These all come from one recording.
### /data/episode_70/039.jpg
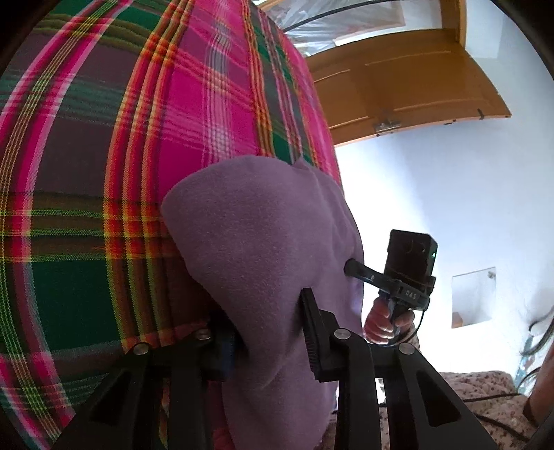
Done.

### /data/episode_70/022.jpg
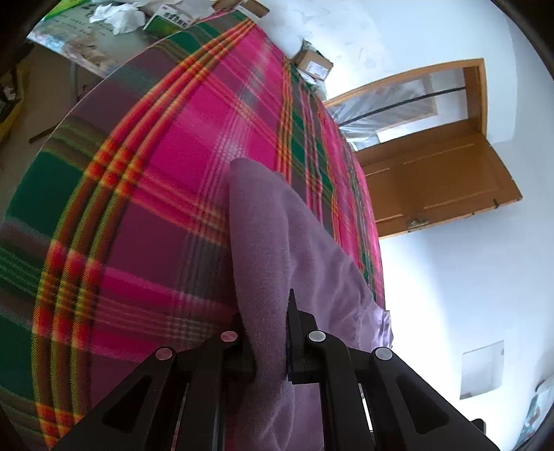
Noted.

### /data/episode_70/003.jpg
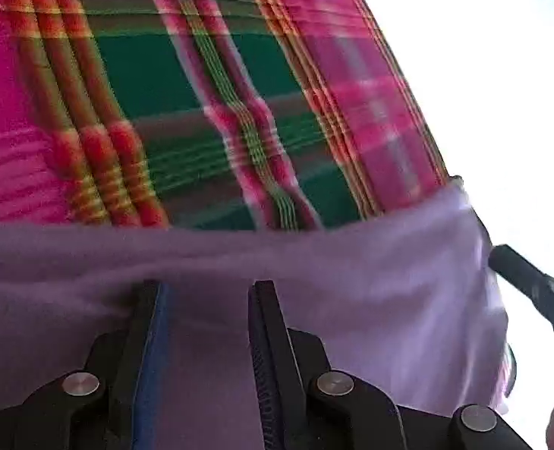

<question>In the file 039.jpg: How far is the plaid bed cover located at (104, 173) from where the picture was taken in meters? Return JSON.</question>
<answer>{"result_m": 0.079}</answer>
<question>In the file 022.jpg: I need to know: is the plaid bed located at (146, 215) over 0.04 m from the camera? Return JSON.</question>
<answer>{"result": true}</answer>
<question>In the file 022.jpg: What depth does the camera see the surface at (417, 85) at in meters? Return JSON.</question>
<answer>{"result_m": 1.178}</answer>
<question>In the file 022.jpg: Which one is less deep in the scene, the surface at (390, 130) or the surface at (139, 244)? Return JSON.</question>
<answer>{"result": "surface at (139, 244)"}</answer>
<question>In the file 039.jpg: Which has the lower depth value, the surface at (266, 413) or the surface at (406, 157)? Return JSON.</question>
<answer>{"result": "surface at (266, 413)"}</answer>
